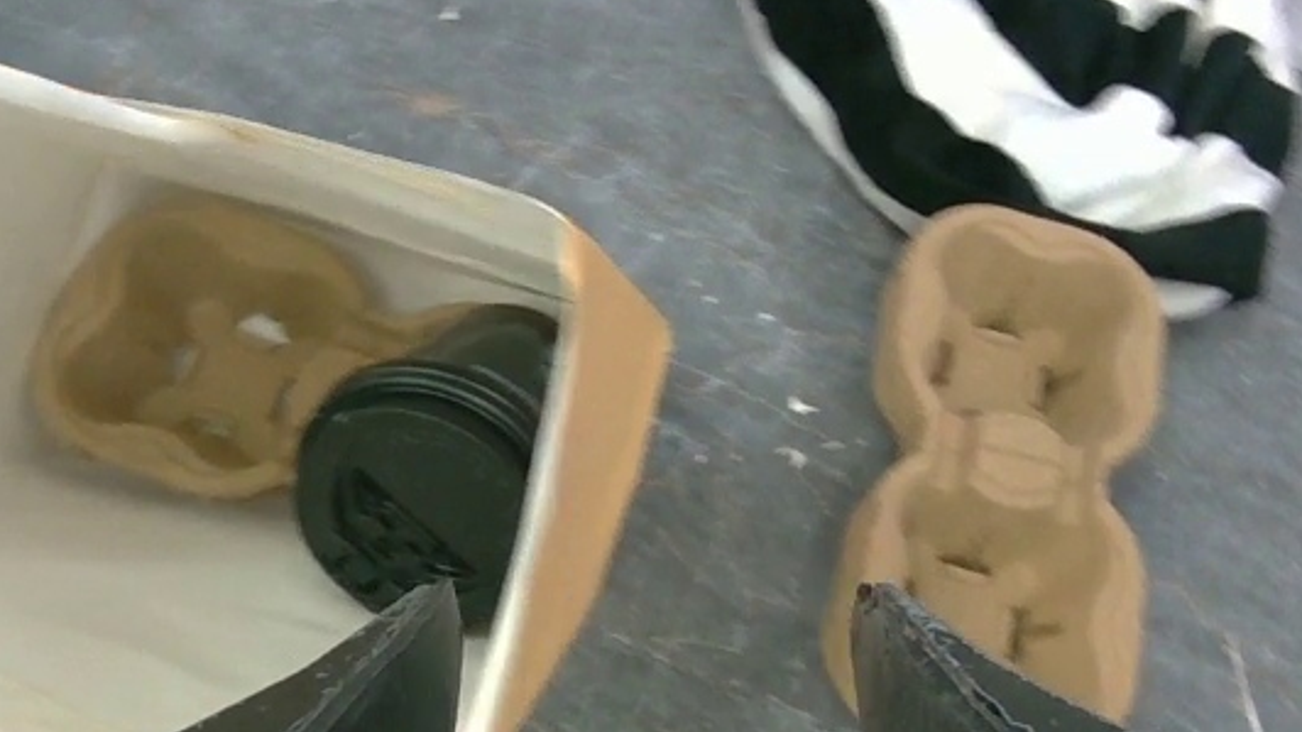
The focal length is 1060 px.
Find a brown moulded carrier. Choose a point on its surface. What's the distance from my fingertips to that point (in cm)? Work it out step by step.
Where the fingertips would meet: at (654, 605), depth ≈ 15.0 cm
Brown moulded carrier: at (214, 329), depth ≈ 39.4 cm
Ahead = object depth − fingertip depth = 39.4 − 15.0 = 24.4 cm
Right of the fingertips ≈ -16.7 cm
Down from the fingertips ≈ -7.5 cm
Total distance = √(ahead² + right² + down²) = √(24.4² + (-16.7)² + (-7.5)²) = 30.5 cm
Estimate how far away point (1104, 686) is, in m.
0.37
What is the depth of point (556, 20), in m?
0.53
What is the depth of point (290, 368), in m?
0.39
